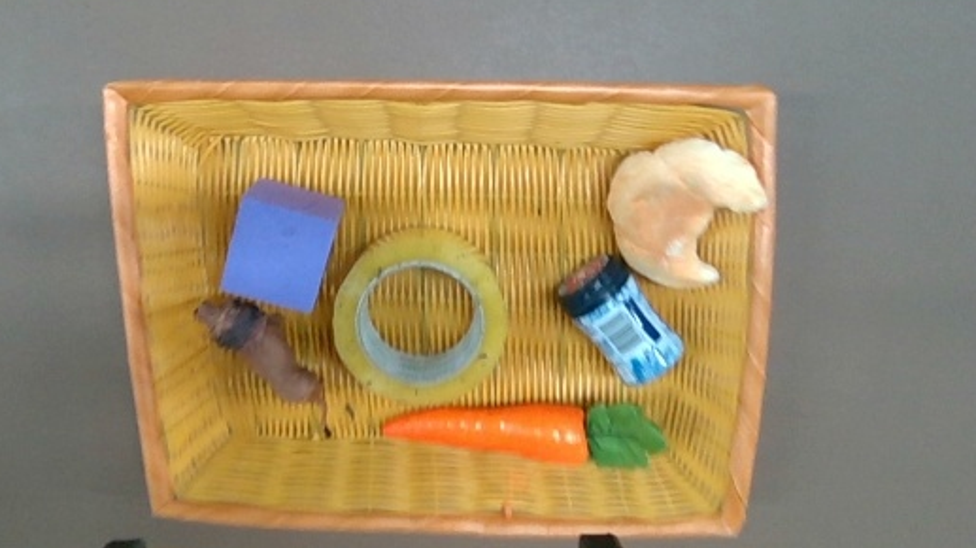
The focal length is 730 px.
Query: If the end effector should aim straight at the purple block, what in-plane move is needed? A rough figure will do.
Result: Left 62 mm, up 60 mm.
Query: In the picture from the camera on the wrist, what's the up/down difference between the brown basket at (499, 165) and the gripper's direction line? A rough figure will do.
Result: Up 98 mm.
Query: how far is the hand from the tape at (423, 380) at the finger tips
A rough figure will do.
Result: ~313 mm.
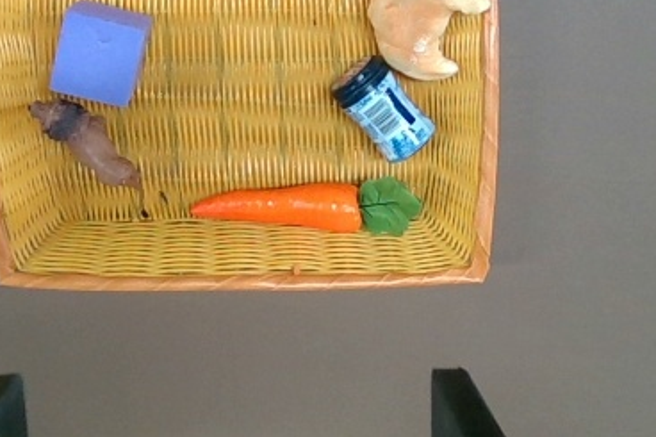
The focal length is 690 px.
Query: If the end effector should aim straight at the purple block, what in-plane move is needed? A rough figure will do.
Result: Left 113 mm, up 74 mm.
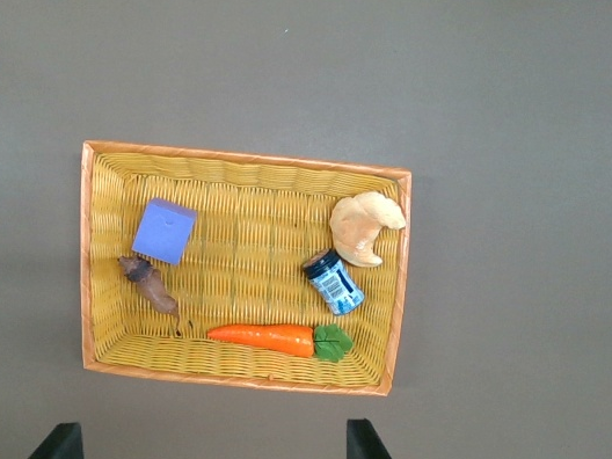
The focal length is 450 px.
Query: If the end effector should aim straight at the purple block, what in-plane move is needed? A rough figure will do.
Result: Left 78 mm, up 66 mm.
